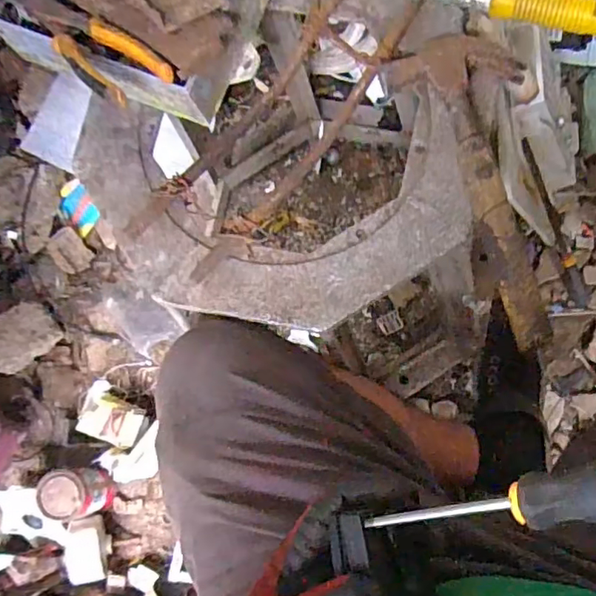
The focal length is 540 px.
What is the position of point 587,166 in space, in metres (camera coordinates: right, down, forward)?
(0.471, -0.212, 0.846)

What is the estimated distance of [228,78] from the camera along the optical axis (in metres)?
0.59

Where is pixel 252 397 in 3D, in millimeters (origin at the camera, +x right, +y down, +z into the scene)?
(-35, 87, 465)

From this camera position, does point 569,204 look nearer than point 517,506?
No

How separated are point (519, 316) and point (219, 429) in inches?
10.57

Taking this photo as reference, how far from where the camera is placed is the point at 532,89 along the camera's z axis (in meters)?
0.62

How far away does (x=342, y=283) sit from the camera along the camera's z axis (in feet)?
1.69

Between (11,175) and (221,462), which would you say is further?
(11,175)

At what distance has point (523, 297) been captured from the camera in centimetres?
43.9

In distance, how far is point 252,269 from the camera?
0.54 meters

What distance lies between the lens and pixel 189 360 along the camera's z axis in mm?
499

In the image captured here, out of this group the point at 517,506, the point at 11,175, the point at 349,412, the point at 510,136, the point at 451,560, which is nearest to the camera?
the point at 517,506

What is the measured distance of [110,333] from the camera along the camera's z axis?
94.0cm

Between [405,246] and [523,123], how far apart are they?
0.26m

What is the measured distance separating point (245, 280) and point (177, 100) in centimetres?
17.9

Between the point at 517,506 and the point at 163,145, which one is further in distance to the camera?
the point at 163,145

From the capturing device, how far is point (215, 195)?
94.9cm

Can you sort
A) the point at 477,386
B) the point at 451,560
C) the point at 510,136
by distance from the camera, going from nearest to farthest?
the point at 451,560
the point at 510,136
the point at 477,386

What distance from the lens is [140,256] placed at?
573 millimetres

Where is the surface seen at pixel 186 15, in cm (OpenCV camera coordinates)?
(-8.8, -24.0, 54.5)

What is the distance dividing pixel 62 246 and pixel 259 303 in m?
0.60

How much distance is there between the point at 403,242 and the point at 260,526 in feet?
0.92

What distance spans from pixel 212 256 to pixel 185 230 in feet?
0.14
